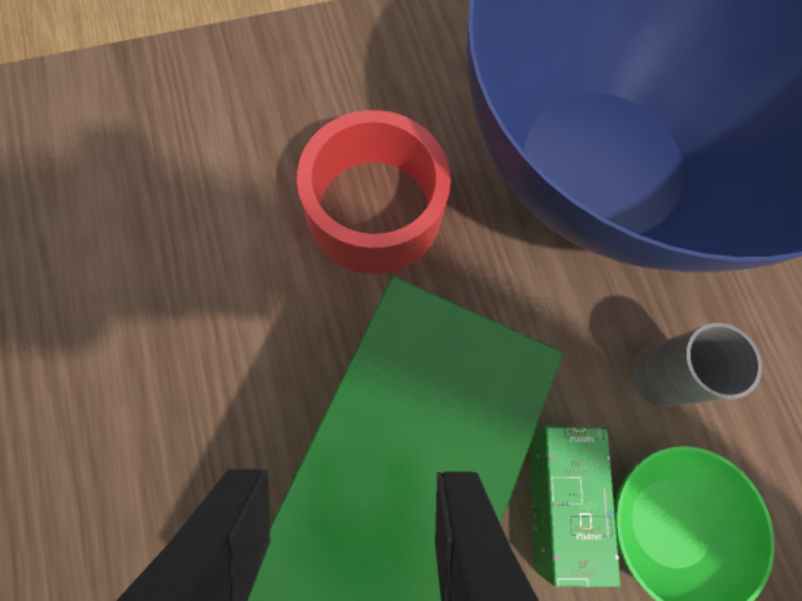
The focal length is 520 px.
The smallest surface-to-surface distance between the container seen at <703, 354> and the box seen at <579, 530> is 4.5 centimetres.
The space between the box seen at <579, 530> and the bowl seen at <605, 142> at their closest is 9.2 centimetres.
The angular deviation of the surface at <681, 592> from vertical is 43°.
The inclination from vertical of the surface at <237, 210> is 90°.
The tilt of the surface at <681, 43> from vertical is 33°.
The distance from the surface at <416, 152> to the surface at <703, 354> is 22.0 centimetres.
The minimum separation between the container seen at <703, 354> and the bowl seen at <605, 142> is 3.0 centimetres.
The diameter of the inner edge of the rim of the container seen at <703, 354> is 3.7 centimetres.
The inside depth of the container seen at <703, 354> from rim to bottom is 6.0 centimetres.
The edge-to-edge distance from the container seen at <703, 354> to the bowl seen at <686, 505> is 2.5 centimetres.
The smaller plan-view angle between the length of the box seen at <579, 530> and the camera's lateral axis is 89°.
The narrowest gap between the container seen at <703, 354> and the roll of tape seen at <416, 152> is 15.4 centimetres.
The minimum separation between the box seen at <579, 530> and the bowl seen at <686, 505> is 0.4 centimetres.
